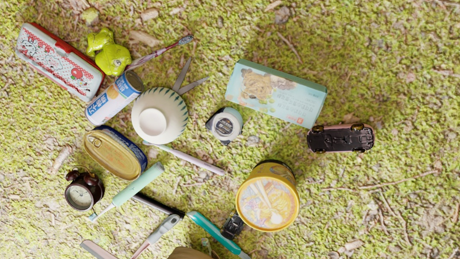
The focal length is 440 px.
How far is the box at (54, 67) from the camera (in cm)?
92.3
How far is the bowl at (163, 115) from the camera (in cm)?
88.1
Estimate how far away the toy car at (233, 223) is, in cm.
95.4
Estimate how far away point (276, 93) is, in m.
0.79
